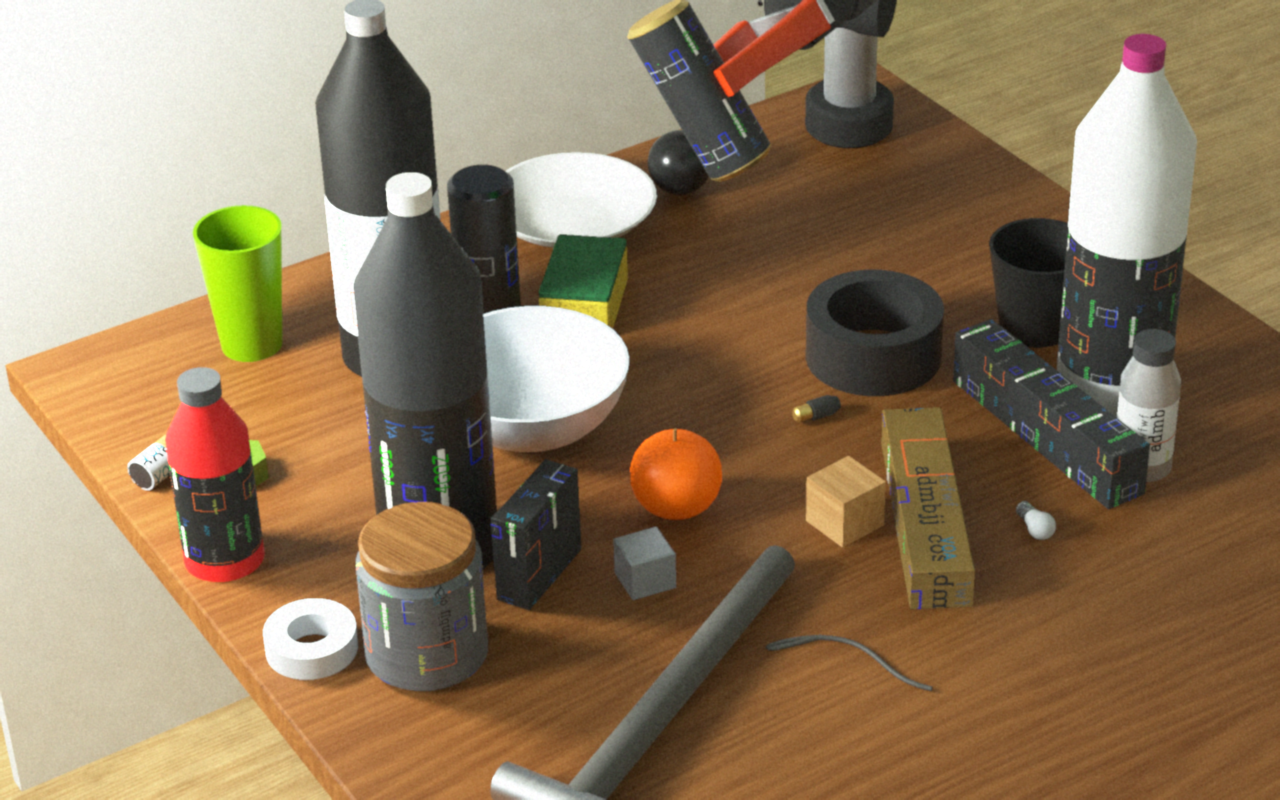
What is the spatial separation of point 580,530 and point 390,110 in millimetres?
347

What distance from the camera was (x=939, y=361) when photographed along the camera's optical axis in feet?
7.161

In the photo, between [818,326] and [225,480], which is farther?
[818,326]

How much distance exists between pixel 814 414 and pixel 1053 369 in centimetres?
18.6

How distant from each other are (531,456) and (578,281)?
0.187 m

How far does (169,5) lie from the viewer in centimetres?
237.4

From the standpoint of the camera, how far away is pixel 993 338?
7.004ft

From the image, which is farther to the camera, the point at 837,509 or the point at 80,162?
the point at 80,162

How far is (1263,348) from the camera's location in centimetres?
219.9

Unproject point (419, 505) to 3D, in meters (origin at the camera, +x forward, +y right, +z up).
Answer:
(1.887, -0.151, -0.072)

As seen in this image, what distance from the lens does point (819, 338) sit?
2156 mm

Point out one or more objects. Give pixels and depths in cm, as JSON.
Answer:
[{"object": "cup", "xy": [1030, 278], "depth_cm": 215.6}, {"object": "bowl", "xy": [550, 376], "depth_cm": 217.1}]

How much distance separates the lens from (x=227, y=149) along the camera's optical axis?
97.70 inches

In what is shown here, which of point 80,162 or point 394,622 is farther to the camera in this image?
point 80,162

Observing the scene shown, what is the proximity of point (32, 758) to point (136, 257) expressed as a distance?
55.3 centimetres

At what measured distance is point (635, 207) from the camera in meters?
2.372

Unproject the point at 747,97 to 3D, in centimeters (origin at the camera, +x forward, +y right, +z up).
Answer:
(280.1, 11.0, 30.8)

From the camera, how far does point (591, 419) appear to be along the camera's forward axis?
2.069 metres
